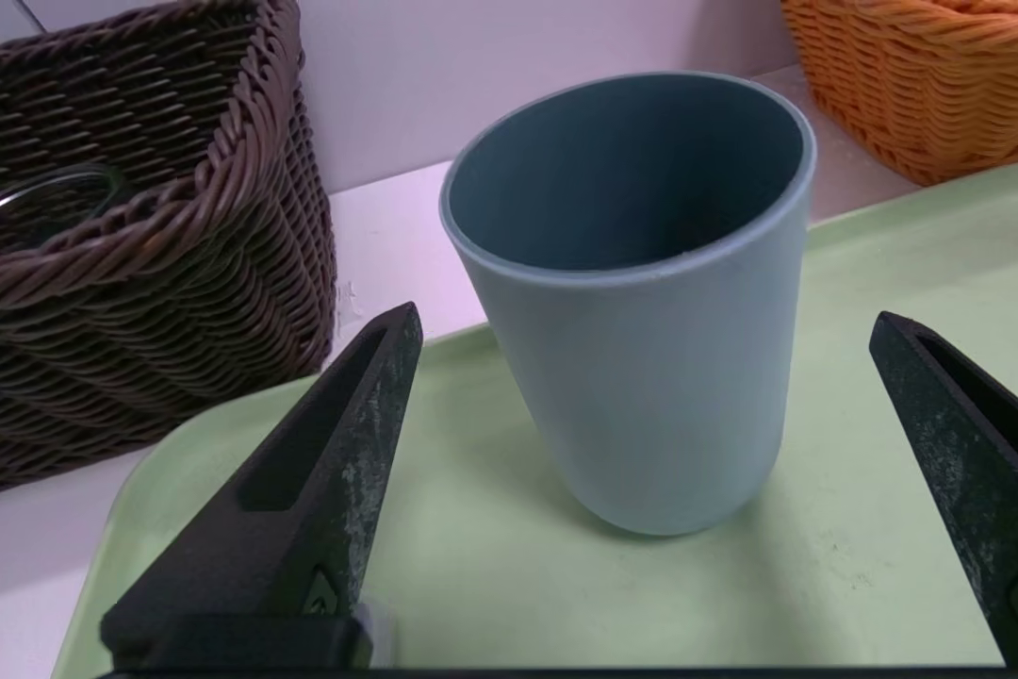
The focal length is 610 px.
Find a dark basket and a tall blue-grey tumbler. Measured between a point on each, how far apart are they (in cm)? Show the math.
Dark basket: pixel (166, 307), depth ≈ 17.4 cm
Tall blue-grey tumbler: pixel (626, 191), depth ≈ 15.6 cm
Difference in the image plane ≈ 13.5 cm
Depth difference = 17.4 − 15.6 = 1.8 cm
Total distance = √(difference in the image plane² + depth difference²) = √(13.5² + 1.8²) = 13.6 cm
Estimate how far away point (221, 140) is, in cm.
16.9
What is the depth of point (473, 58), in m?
0.323
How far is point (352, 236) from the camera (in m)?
0.317
